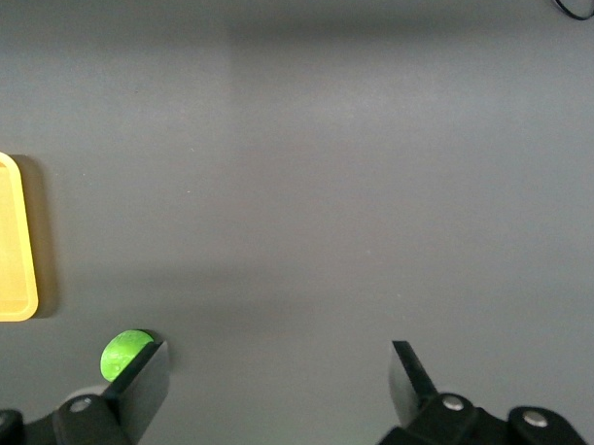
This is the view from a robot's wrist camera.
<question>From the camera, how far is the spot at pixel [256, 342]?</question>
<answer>61.7 cm</answer>
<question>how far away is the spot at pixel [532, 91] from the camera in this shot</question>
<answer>54.3 cm</answer>
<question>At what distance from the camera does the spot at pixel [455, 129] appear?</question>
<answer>55.4 cm</answer>
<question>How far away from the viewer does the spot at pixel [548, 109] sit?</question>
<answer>54.6 cm</answer>
